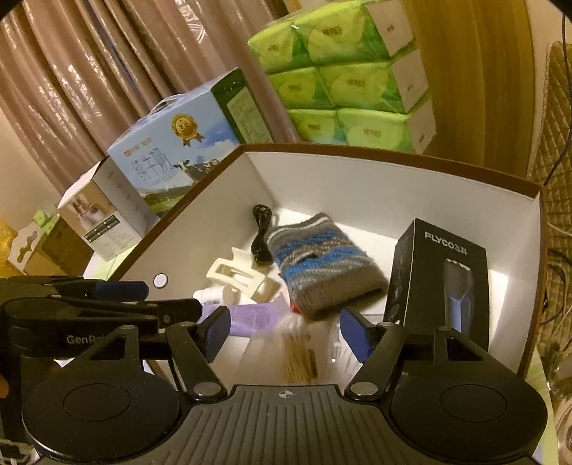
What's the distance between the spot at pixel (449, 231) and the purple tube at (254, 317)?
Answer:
21.0 centimetres
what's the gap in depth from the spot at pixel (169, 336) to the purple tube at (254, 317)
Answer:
19.6 centimetres
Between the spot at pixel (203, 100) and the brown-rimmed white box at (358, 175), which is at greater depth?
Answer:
the spot at pixel (203, 100)
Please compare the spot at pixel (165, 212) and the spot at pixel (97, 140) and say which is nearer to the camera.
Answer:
the spot at pixel (165, 212)
